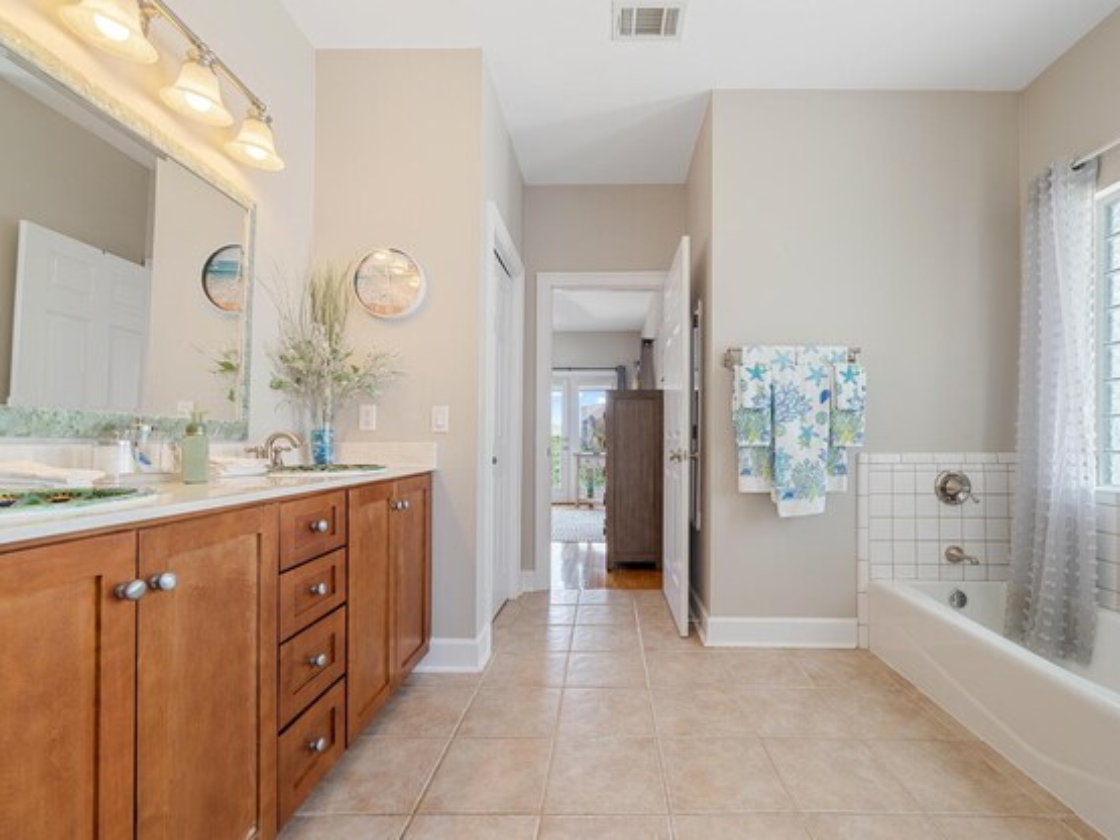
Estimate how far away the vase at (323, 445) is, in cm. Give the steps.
Endpoints: (321, 426), (322, 465)
Actual size ~ 15.2 cm
Size in pixels = sqrt((322 - 321)**2 + (465 - 426)**2) = 39 px
Focal length ~ 550 px
Distance = focal length * actual size / size in pixels = 550 * 15.2 / 39 = 214.4 cm
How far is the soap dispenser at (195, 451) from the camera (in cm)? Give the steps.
Endpoints: (195, 409), (195, 484)
Actual size ~ 18.8 cm
Size in pixels = 484 - 409 = 75 px
Distance = focal length * actual size / size in pixels = 550 * 18.8 / 75 = 137.9 cm
